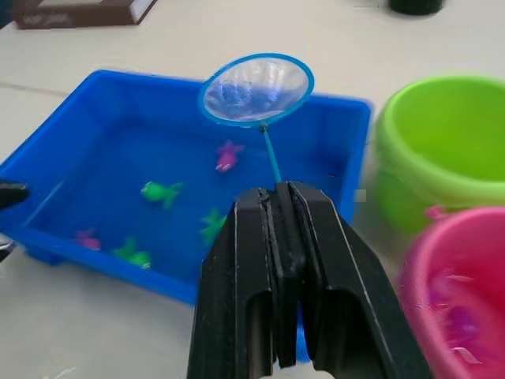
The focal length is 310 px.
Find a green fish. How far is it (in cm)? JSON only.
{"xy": [153, 191], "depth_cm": 29.8}
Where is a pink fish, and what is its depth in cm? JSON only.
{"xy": [229, 150], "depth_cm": 32.2}
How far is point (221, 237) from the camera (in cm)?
6.8
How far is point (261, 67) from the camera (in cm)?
20.8
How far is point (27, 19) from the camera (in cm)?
59.1
